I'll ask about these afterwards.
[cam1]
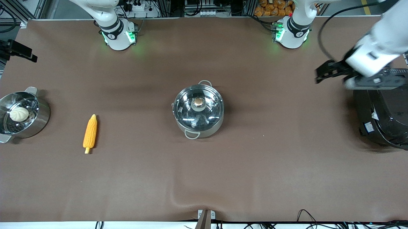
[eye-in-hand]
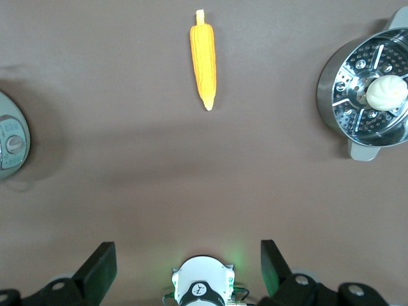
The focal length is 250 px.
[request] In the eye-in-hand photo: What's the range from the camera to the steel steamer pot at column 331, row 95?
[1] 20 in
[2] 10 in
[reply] [1]
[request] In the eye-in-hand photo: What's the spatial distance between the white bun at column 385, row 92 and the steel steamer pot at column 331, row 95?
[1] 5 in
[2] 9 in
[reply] [1]
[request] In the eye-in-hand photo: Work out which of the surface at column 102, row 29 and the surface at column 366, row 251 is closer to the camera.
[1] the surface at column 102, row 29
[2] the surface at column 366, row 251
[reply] [1]
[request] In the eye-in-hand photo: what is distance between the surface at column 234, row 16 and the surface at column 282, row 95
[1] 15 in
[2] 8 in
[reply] [2]
